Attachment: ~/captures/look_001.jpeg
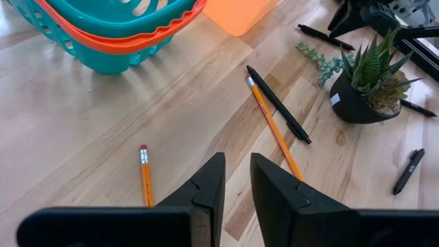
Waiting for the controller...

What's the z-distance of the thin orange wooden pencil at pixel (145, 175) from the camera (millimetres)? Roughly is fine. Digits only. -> 223
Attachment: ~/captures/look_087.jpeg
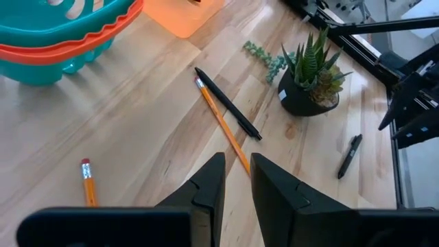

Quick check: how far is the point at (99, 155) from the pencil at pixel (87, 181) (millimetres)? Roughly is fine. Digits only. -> 30
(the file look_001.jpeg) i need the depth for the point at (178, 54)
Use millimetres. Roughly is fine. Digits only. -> 313
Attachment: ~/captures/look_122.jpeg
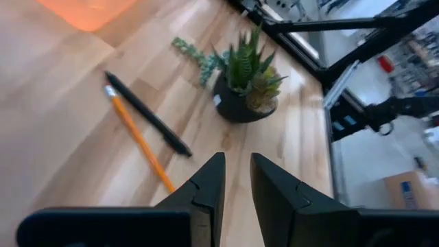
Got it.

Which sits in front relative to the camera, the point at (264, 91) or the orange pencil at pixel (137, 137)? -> orange pencil at pixel (137, 137)
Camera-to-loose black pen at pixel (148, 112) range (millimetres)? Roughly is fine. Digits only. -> 275
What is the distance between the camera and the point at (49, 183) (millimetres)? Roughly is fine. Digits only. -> 191
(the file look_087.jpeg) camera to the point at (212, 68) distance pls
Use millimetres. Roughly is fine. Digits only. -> 368
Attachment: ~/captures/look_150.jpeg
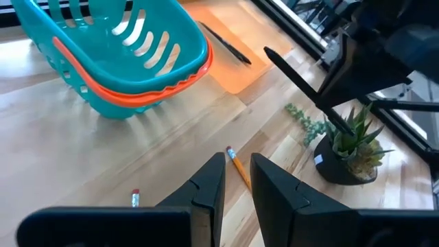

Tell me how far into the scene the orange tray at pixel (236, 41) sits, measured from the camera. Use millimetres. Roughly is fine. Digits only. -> 528
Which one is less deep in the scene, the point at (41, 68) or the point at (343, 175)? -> point at (41, 68)
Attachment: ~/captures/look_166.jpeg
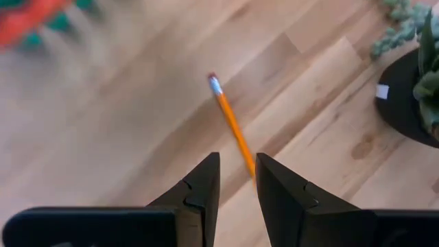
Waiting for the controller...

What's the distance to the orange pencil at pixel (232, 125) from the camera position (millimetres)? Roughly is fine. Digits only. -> 216
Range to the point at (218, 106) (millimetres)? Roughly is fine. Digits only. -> 216
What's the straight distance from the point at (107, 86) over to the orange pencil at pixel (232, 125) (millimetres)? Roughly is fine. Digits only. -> 121
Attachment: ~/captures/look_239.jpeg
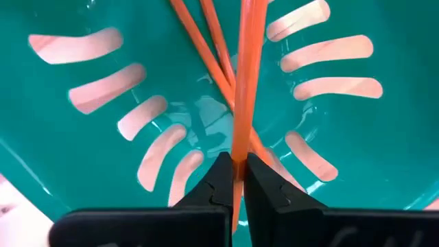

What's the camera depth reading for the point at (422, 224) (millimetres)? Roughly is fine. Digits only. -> 34
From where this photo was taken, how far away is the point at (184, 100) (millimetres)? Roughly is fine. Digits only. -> 167
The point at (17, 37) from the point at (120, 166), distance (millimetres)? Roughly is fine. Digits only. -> 102
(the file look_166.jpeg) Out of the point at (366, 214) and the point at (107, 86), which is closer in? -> point at (366, 214)
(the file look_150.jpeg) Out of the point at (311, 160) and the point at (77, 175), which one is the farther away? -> point at (311, 160)
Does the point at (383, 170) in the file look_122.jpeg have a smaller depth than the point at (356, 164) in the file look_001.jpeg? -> No.
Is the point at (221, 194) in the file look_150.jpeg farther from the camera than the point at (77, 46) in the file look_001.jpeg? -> No.
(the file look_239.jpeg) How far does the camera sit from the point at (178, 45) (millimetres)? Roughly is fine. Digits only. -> 156
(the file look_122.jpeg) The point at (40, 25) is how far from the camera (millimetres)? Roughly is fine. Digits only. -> 254
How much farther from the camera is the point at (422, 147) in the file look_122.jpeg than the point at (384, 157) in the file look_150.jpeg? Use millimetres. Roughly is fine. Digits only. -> 3886
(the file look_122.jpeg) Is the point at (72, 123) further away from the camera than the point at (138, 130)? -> No.
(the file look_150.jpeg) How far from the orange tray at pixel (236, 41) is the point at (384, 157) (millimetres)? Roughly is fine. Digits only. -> 459
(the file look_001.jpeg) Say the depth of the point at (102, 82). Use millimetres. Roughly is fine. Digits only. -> 254
